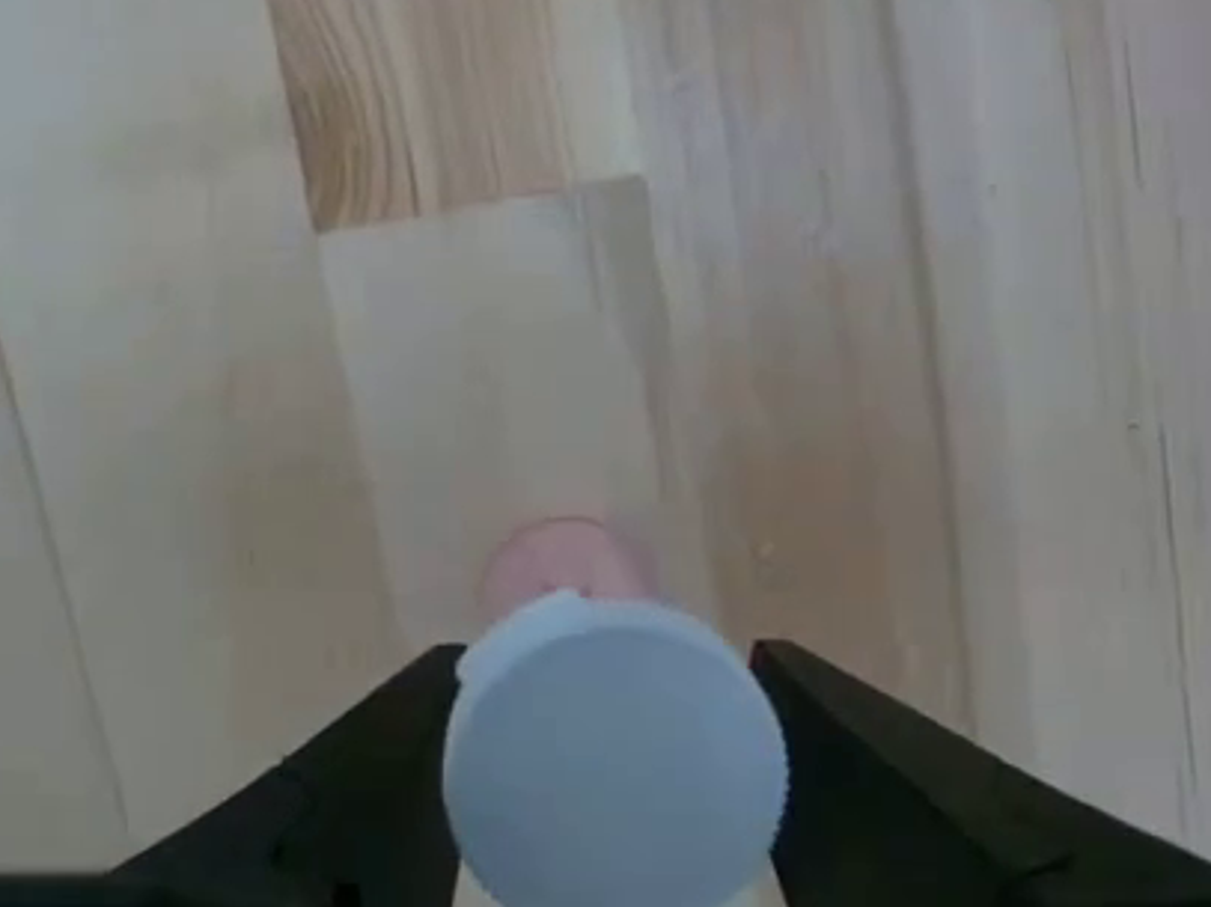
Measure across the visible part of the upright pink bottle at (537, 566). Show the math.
Physical size ≈ 1.9 cm
Opposite edges: (487, 575), (628, 552)
Size in pixels = sqrt((628 - 487)^2 + (575 - 552)^2) = 143 px
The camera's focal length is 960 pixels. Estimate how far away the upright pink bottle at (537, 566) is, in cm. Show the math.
Distance = focal length * physical size / size in pixels = 960 * 1.9 / 143 = 12.8 cm
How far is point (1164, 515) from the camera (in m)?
0.132
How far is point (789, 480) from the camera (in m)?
0.130
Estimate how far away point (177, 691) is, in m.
0.133
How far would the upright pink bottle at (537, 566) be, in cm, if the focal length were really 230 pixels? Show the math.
Distance = focal length * physical size / size in pixels = 230 * 1.9 / 143 = 3.1 cm
